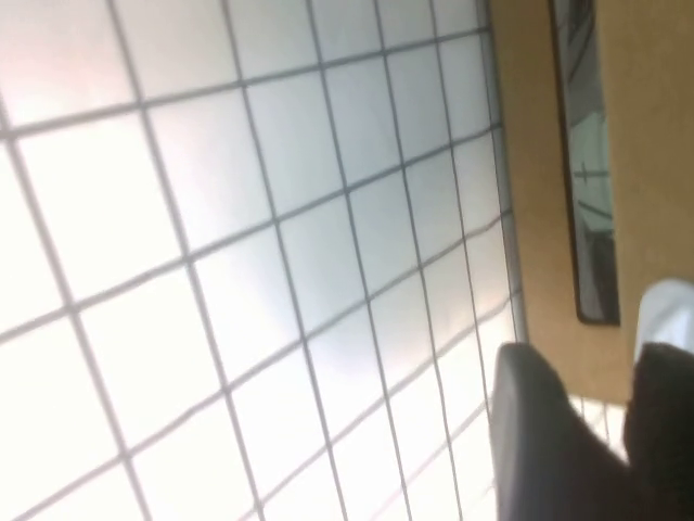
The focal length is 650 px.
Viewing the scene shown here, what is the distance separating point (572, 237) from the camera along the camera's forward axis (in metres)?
0.346

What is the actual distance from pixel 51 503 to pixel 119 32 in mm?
135

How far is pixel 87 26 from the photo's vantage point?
0.184 m

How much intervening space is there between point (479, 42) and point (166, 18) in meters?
0.185

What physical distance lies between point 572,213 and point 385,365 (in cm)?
13.4

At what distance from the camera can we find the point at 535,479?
0.230 feet

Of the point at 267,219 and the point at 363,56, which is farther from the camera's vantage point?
the point at 363,56

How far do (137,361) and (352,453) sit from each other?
0.379 ft

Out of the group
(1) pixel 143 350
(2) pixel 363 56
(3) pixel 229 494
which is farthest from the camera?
(2) pixel 363 56

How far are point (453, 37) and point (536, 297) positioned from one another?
0.487 ft

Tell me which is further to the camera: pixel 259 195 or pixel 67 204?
pixel 259 195

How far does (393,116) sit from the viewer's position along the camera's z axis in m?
0.286

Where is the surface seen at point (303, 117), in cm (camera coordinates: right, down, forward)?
(-1.3, -5.7, 24.7)

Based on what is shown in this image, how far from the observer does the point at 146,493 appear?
206mm

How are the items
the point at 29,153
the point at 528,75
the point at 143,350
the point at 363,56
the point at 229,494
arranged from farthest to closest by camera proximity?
the point at 528,75 → the point at 363,56 → the point at 229,494 → the point at 143,350 → the point at 29,153

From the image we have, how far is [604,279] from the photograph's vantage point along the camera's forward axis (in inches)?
13.37

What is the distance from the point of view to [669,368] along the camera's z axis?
10.5 centimetres

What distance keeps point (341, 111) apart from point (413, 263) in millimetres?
81

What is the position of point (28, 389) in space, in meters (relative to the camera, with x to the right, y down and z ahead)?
(-0.083, 0.033, 0.177)

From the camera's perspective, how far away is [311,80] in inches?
9.79

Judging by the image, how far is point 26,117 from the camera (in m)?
0.173

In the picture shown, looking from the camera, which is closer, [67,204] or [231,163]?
[67,204]

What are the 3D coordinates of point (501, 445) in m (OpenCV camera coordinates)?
(0.026, 0.029, 0.107)
